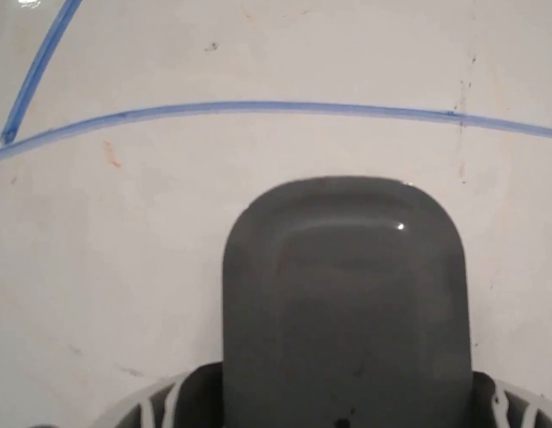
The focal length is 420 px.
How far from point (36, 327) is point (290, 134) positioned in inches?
3.61

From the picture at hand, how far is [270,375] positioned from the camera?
3.53 inches

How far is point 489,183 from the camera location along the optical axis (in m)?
0.118

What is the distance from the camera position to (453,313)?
9.0cm

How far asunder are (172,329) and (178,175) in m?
0.043

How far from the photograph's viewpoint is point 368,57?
0.416 ft

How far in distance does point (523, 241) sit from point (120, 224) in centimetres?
11.8

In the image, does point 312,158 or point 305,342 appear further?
point 312,158

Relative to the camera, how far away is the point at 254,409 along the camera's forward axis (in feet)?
0.291

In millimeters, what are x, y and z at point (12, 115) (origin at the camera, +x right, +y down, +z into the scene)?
(-82, -31, 130)

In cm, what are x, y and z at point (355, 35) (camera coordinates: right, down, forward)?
(2.4, -5.6, 12.8)

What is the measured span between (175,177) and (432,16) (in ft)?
0.308

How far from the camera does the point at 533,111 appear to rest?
12.1cm

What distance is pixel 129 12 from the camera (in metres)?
0.134

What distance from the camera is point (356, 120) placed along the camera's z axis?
0.124 meters

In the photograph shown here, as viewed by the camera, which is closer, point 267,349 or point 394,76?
point 267,349

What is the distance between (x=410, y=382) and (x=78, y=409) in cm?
9.2

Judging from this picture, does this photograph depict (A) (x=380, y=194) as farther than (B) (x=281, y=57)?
No

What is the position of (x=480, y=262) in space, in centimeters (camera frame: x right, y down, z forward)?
(6.0, 1.3, 11.4)

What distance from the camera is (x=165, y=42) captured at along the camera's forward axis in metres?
0.131

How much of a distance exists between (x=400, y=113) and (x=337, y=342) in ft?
0.236
